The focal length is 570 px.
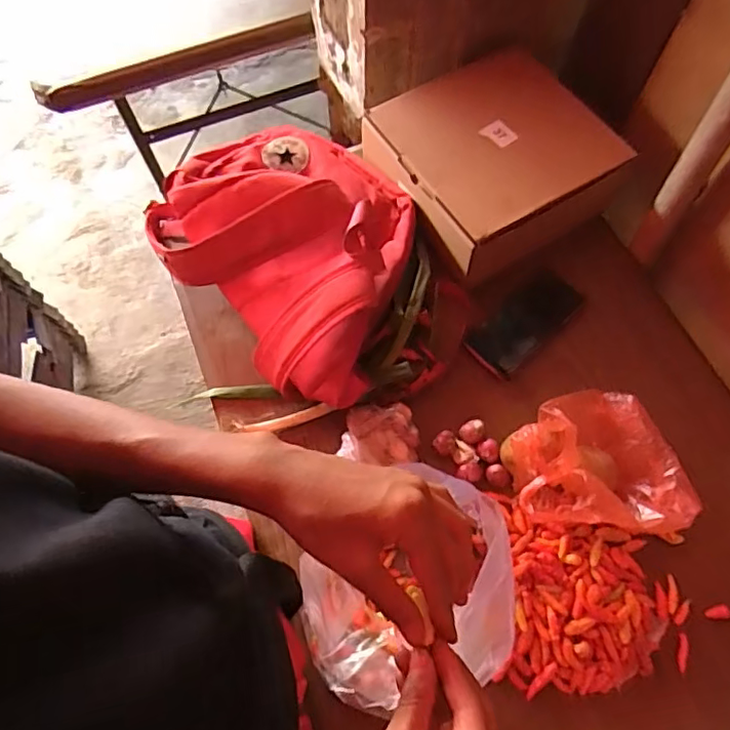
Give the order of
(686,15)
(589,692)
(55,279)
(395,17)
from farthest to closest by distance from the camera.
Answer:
(55,279)
(395,17)
(686,15)
(589,692)

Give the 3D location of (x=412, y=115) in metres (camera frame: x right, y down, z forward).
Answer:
(0.065, -0.342, 0.783)

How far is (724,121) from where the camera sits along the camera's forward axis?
0.594 m

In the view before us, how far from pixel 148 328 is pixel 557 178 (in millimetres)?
1194

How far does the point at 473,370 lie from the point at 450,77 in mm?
403

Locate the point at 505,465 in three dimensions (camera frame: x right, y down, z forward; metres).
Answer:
(0.161, 0.116, 0.658)

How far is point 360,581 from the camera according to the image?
314mm

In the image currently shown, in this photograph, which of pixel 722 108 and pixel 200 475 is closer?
pixel 200 475

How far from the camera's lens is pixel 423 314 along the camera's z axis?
72.8cm

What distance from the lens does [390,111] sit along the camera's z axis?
2.574ft

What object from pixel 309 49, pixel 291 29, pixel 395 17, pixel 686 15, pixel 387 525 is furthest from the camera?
pixel 309 49

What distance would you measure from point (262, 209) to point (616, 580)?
0.568m

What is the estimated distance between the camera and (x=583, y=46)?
0.905 m

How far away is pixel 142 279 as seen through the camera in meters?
1.622

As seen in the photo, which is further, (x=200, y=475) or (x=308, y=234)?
(x=308, y=234)

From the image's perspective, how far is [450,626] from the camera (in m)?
0.329

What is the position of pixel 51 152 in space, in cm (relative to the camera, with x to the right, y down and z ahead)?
(-101.5, -68.9, 184.5)

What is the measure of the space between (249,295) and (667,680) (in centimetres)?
62.4

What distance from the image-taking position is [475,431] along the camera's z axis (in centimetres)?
69.0

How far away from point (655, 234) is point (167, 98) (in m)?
1.721

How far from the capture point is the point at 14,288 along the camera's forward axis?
3.982 ft

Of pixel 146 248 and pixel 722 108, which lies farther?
pixel 146 248

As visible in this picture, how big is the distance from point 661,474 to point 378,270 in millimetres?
387
